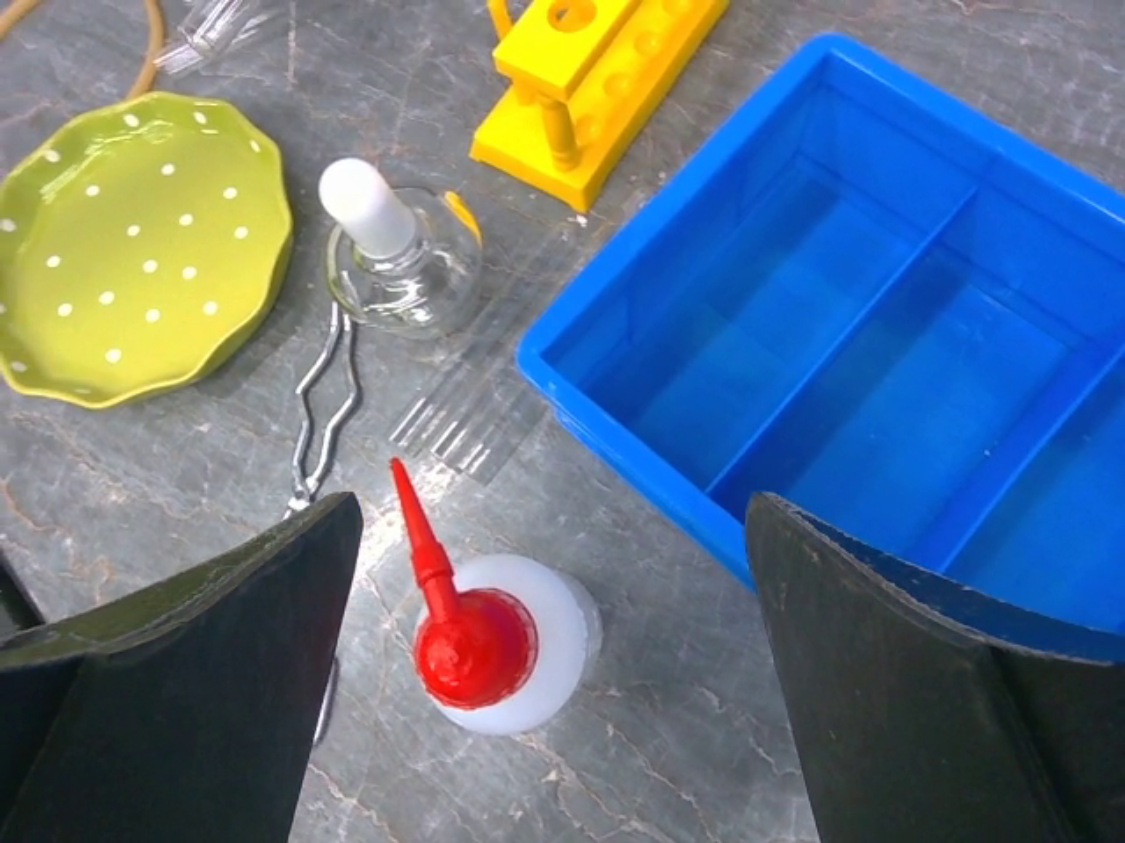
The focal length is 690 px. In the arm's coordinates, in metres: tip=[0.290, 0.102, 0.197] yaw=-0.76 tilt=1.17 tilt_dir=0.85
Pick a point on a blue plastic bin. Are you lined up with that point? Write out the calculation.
Blue plastic bin: pixel (776, 288)
Spot straight below the gripper: (597, 584)
Gap right in the picture ≈ 0.095 m
Gap up in the picture ≈ 0.143 m
Picture right, in the arm's axes = (cos(yaw), sin(yaw)) = (cos(-0.76), sin(-0.76)) = (0.725, -0.689)
Picture up, in the arm's axes = (-sin(yaw), cos(yaw)) = (0.689, 0.725)
Move = gap right · picture right + gap up · picture up = 0.095 · (0.725, -0.689) + 0.143 · (0.689, 0.725) = (0.167, 0.038) m
Target = tip + move = (0.290, 0.102) + (0.167, 0.038) = (0.457, 0.140) m
Distance to move = √(0.167² + 0.038²) = 0.171 m
Lined up (within 0.02 m)? 0.171 ≥ 0.02, so no
